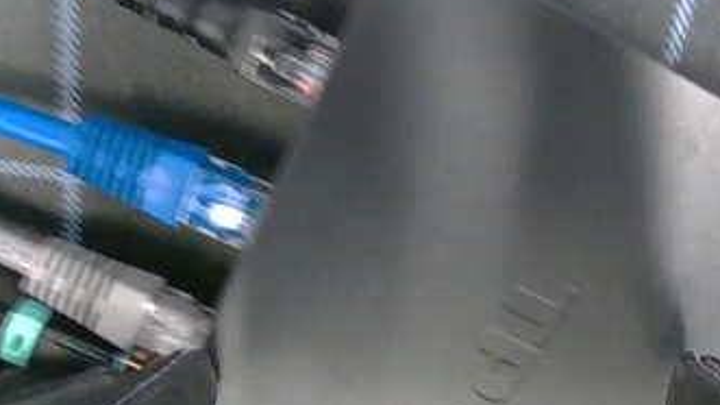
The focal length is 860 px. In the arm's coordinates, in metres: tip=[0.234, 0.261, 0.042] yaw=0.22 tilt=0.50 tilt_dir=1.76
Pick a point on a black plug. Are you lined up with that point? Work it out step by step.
Black plug: at (266, 35)
Going straight down, the gripper lands at: (437, 368)
Offset right in the image ≈ -0.028 m
Offset up in the image ≈ 0.057 m
Image right, in the arm's axes = (cos(yaw), sin(yaw)) = (cos(0.22), sin(0.22)) = (0.976, 0.218)
Image up, in the arm's axes = (-sin(yaw), cos(yaw)) = (-0.218, 0.976)
Move = offset right × image right + offset up × image up = -0.028 × (0.976, 0.218) + 0.057 × (-0.218, 0.976) = (-0.040, 0.050) m
Goal = tip + move = (0.234, 0.261) + (-0.040, 0.050) = (0.194, 0.311) m
Length of the move = √((-0.040)² + 0.050²) = 0.064 m
Lined up (within 0.02 m)? 0.064 ≥ 0.02, so no
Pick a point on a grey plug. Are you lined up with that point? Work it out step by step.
Grey plug: at (114, 297)
Going straight down, the gripper lands at: (437, 368)
Offset right in the image ≈ -0.059 m
Offset up in the image ≈ 0.010 m
Image right, in the arm's axes = (cos(yaw), sin(yaw)) = (cos(0.22), sin(0.22)) = (0.976, 0.218)
Image up, in the arm's axes = (-sin(yaw), cos(yaw)) = (-0.218, 0.976)
Move = offset right × image right + offset up × image up = -0.059 × (0.976, 0.218) + 0.010 × (-0.218, 0.976) = (-0.060, -0.003) m
Goal = tip + move = (0.234, 0.261) + (-0.060, -0.003) = (0.174, 0.258) m
Length of the move = √((-0.060)² + (-0.003)²) = 0.060 m
Lined up (within 0.02 m)? 0.060 ≥ 0.02, so no
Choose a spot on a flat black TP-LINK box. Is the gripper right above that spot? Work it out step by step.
Flat black TP-LINK box: at (494, 303)
Going straight down, the gripper lands at: (437, 368)
Offset right in the image ≈ 0.010 m
Offset up in the image ≈ 0.012 m
Image right, in the arm's axes = (cos(yaw), sin(yaw)) = (cos(0.22), sin(0.22)) = (0.976, 0.218)
Image up, in the arm's axes = (-sin(yaw), cos(yaw)) = (-0.218, 0.976)
Move = offset right × image right + offset up × image up = 0.010 × (0.976, 0.218) + 0.012 × (-0.218, 0.976) = (0.007, 0.014) m
Goal = tip + move = (0.234, 0.261) + (0.007, 0.014) = (0.241, 0.275) m
Length of the move = √(0.007² + 0.014²) = 0.016 m
Lined up (within 0.02 m)? 0.016 < 0.02, so yes
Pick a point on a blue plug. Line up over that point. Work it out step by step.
Blue plug: at (179, 179)
Going straight down, the gripper lands at: (437, 368)
Offset right in the image ≈ -0.044 m
Offset up in the image ≈ 0.032 m
Image right, in the arm's axes = (cos(yaw), sin(yaw)) = (cos(0.22), sin(0.22)) = (0.976, 0.218)
Image up, in the arm's axes = (-sin(yaw), cos(yaw)) = (-0.218, 0.976)
Move = offset right × image right + offset up × image up = -0.044 × (0.976, 0.218) + 0.032 × (-0.218, 0.976) = (-0.050, 0.022) m
Goal = tip + move = (0.234, 0.261) + (-0.050, 0.022) = (0.184, 0.283) m
Length of the move = √((-0.050)² + 0.022²) = 0.055 m
Lined up already (within 0.02 m)? 0.055 ≥ 0.02, so no
